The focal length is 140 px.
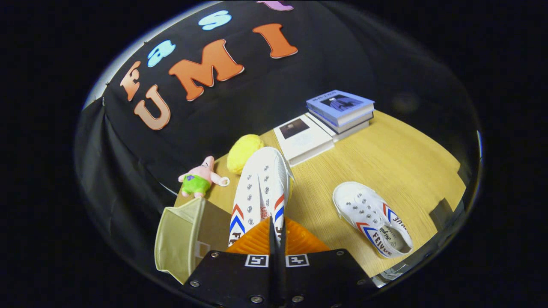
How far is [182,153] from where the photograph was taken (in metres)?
0.774

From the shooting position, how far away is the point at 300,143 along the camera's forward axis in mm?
445

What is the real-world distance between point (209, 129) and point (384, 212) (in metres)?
0.847

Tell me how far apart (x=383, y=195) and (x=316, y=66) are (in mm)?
757

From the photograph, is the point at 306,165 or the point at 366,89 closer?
the point at 306,165

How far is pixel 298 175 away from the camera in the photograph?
394 mm

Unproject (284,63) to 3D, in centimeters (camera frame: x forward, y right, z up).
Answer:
(55.6, 3.3, 56.4)

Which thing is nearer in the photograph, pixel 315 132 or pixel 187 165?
pixel 315 132

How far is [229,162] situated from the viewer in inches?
18.38

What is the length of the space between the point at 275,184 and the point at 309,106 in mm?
501

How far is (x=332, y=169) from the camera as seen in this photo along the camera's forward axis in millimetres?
349

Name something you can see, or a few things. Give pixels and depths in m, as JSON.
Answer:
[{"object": "yellow plush", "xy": [244, 152], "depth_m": 0.448}, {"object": "white book", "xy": [303, 139], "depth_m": 0.454}, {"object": "white canvas shoe", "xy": [261, 188], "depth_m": 0.164}, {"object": "beige storage box", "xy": [182, 237], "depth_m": 0.264}, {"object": "wooden table", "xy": [385, 162], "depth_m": 0.274}]

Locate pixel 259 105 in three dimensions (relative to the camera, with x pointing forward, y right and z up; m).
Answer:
(0.689, -0.098, 0.332)

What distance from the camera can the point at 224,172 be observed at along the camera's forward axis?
60.3 centimetres

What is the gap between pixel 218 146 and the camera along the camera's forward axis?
0.797m

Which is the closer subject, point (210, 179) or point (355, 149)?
point (355, 149)

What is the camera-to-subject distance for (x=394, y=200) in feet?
0.655

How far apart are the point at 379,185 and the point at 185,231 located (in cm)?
52.2
